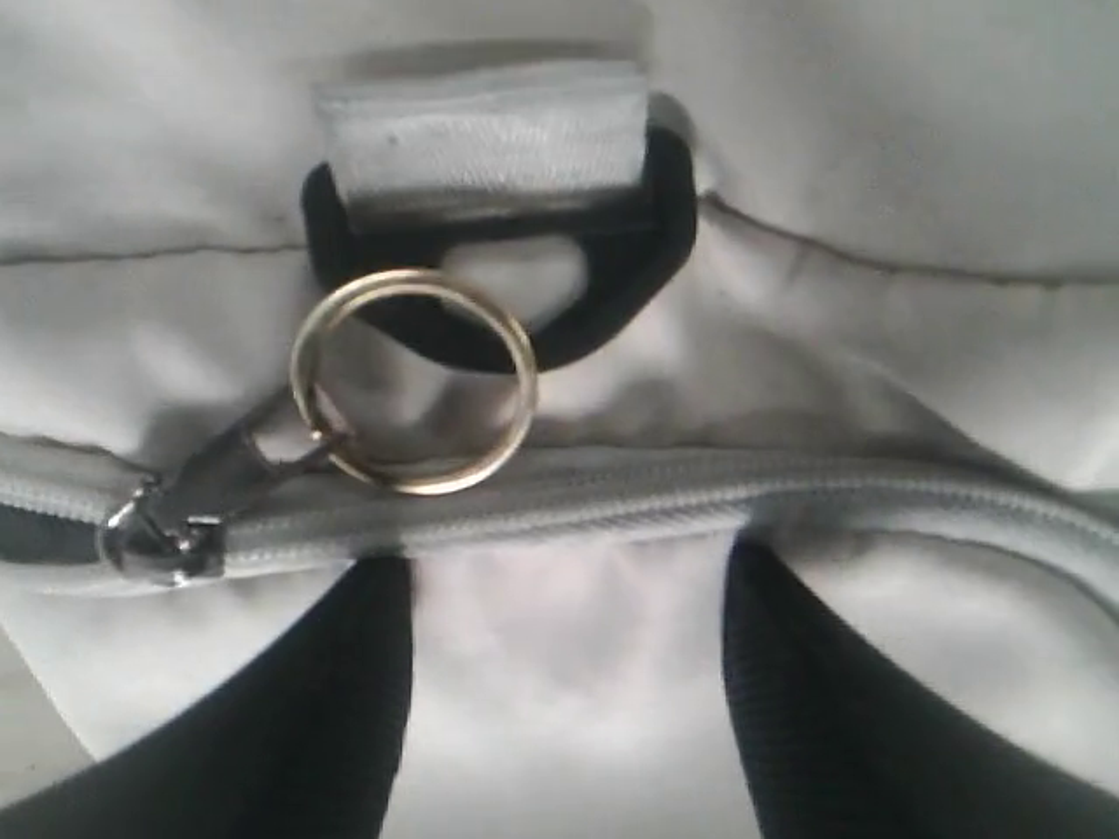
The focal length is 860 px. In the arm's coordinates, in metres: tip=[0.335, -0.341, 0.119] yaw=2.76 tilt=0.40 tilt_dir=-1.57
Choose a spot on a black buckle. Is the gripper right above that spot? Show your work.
Black buckle: at (635, 236)
Where the gripper would land: (572, 604)
Error right in the image ≈ 0.011 m
Error up in the image ≈ 0.048 m
Image right, in the arm's axes = (cos(yaw), sin(yaw)) = (cos(2.76), sin(2.76)) = (-0.928, 0.372)
Image up, in the arm's axes = (-sin(yaw), cos(yaw)) = (-0.372, -0.928)
Move = error right * image right + error up * image up = 0.011 * (-0.928, 0.372) + 0.048 * (-0.372, -0.928) = (-0.028, -0.040) m
Goal = tip + move = (0.335, -0.341) + (-0.028, -0.040) = (0.307, -0.381) m
Length of the move = sqrt((-0.028)^2 + (-0.040)^2) = 0.049 m
Lined up (within 0.02 m)? 0.049 >= 0.02, so no
